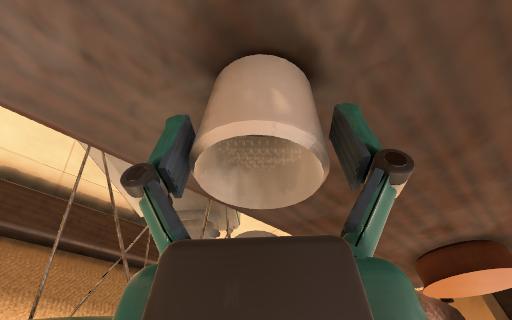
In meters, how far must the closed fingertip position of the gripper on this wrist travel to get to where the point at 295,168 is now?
0.043

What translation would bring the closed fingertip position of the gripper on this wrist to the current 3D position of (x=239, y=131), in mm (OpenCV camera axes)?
(-11, 5, -35)

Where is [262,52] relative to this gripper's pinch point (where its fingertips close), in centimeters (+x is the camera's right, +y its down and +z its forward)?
(0.1, -5.4, 1.5)

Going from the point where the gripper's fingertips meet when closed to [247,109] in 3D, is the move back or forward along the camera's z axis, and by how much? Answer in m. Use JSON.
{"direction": "back", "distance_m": 0.030}

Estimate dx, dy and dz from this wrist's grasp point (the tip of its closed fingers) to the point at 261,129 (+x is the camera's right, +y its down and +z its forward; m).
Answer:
(-0.001, 0.004, -0.036)

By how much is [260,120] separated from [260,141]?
0.092 m

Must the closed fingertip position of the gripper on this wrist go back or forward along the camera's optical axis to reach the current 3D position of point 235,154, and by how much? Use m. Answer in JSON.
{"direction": "forward", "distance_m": 0.041}

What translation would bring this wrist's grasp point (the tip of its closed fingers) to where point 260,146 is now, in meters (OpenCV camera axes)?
(0.000, 0.006, 0.053)

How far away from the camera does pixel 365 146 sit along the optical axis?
0.330ft

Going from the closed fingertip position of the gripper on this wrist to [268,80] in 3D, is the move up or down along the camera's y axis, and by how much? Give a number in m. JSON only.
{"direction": "up", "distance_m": 0.025}

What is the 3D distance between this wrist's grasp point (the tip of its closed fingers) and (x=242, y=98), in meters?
0.028

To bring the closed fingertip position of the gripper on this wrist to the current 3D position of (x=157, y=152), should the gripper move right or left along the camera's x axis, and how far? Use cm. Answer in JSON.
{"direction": "left", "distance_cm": 5.1}

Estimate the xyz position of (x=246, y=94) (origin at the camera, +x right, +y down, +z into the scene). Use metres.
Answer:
(-0.005, -0.033, 0.114)

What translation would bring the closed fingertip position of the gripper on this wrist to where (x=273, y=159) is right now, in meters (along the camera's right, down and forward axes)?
(0.010, 0.017, 0.043)

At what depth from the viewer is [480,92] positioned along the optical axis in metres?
0.171

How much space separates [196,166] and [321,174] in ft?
0.233

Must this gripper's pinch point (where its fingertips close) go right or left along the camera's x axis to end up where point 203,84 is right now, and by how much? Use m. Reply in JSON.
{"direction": "left", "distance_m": 0.042}

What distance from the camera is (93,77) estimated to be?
16.1 cm

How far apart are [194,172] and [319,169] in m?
0.072

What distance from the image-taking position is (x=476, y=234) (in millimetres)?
330
